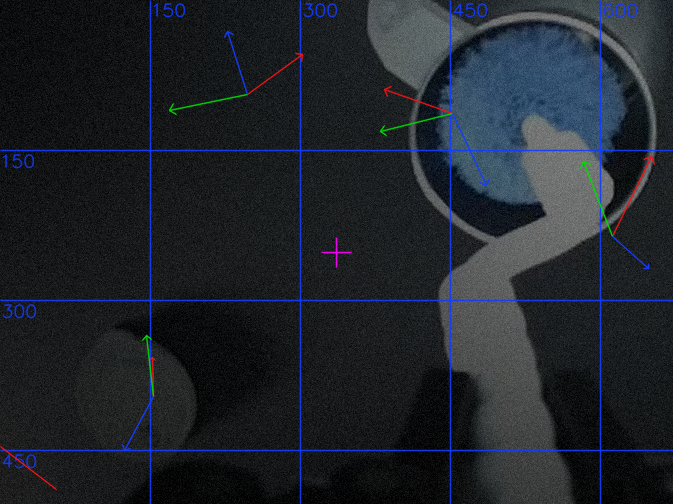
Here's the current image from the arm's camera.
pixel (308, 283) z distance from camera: 68.2 cm
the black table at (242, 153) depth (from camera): 66.2 cm
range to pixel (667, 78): 58.6 cm
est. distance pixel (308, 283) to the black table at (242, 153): 9.2 cm
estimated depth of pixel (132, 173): 68.6 cm
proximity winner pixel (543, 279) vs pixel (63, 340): Pixel (543, 279)
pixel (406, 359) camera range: 68.1 cm
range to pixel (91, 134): 68.4 cm
